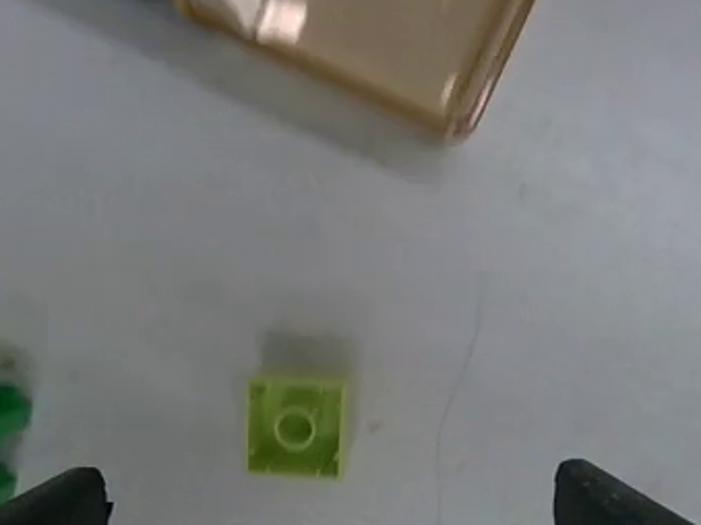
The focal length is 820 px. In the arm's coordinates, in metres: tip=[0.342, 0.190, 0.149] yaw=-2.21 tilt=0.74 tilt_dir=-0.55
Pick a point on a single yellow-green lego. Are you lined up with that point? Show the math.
Single yellow-green lego: pixel (298, 428)
Spot straight below the gripper: (373, 381)
Error right in the picture ≈ -0.023 m
Error up in the picture ≈ -0.012 m
Picture right, in the arm's axes = (cos(yaw), sin(yaw)) = (cos(-2.21), sin(-2.21)) = (-0.597, -0.803)
Picture up, in the arm's axes = (-sin(yaw), cos(yaw)) = (0.803, -0.597)
Move = error right * picture right + error up * picture up = -0.023 * (-0.597, -0.803) + (-0.012) * (0.803, -0.597) = (0.004, 0.026) m
New position = tip + move = (0.342, 0.190) + (0.004, 0.026) = (0.346, 0.216) m
Distance to move = sqrt(0.004^2 + 0.026^2) = 0.026 m
Lined up (within 0.02 m)? 0.026 >= 0.02, so no
